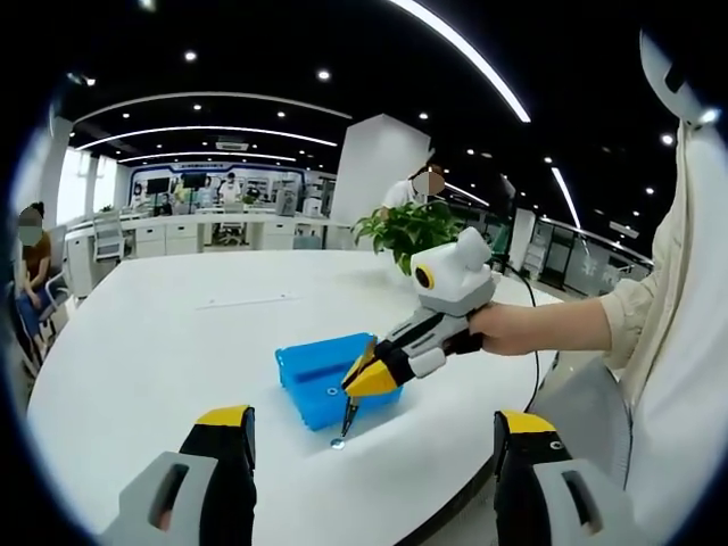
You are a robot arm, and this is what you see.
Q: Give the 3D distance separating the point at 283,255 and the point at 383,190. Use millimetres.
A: Approx. 2350 mm.
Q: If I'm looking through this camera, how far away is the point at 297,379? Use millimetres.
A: Approx. 330 mm.
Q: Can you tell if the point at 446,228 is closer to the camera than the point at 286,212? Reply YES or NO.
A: YES.
